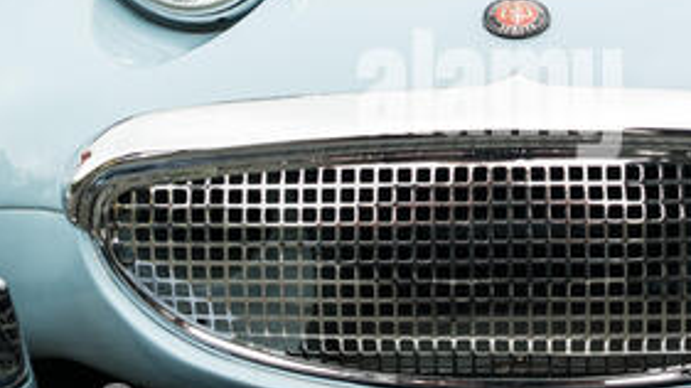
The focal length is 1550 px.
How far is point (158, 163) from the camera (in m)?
1.288
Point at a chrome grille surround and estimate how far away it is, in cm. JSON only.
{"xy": [520, 241], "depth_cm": 131.0}
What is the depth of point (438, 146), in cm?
128.3
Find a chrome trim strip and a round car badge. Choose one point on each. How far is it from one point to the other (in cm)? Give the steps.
Chrome trim strip: pixel (517, 121), depth ≈ 128.1 cm
Round car badge: pixel (517, 18), depth ≈ 136.0 cm
Gap in the image plane ≈ 9.1 cm
Depth gap = 136.0 − 128.1 = 7.9 cm
Total distance = √(gap in the image plane² + depth gap²) = √(9.1² + 7.9²) = 12.1 cm
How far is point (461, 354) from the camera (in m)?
1.335
